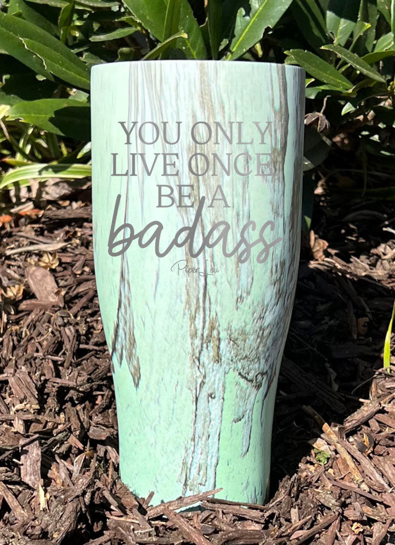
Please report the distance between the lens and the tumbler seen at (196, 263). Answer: 0.450 metres
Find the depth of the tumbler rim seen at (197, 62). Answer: 0.427 metres
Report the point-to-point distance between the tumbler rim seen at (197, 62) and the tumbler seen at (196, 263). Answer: 0.092 metres
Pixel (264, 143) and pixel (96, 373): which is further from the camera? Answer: pixel (96, 373)
